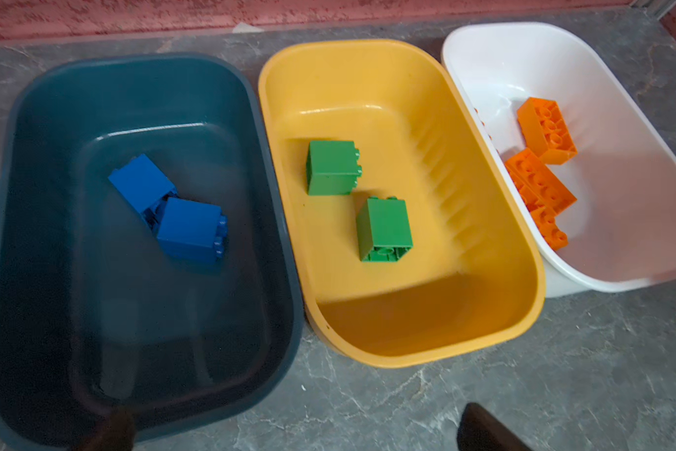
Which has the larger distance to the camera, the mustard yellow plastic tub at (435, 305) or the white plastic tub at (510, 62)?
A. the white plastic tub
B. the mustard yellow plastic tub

A. the white plastic tub

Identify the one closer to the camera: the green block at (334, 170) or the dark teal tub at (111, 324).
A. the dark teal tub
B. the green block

A. the dark teal tub

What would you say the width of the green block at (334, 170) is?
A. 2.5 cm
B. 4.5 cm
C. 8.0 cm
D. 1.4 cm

B. 4.5 cm

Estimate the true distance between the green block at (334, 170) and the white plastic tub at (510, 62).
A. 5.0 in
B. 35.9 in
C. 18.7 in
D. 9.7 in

D. 9.7 in

